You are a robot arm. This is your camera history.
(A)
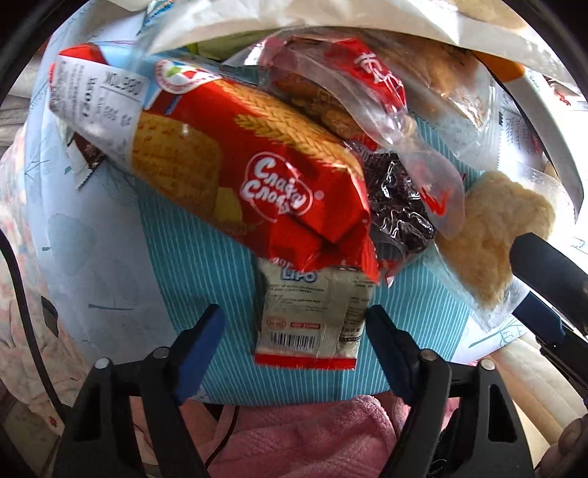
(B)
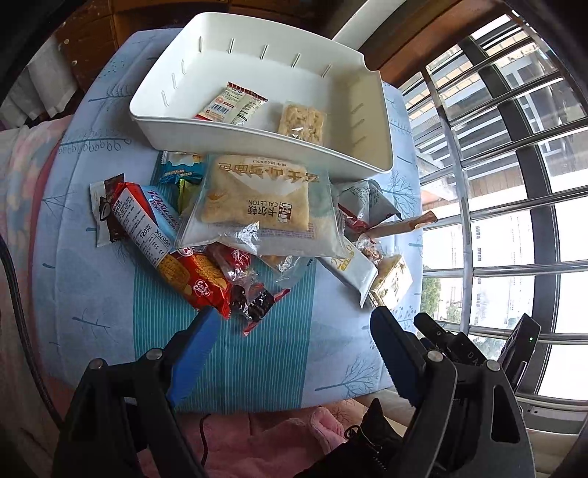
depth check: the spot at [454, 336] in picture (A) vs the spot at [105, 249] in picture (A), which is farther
the spot at [454, 336] in picture (A)
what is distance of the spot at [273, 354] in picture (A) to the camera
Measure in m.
0.128 m
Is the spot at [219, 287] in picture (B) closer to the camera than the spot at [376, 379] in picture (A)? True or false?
false
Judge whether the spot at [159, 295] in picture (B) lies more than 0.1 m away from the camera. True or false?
true
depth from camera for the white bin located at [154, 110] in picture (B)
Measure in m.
0.222 m
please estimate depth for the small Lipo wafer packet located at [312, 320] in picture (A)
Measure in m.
0.121 m
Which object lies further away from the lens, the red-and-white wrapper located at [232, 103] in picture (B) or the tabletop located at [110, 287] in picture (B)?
the red-and-white wrapper
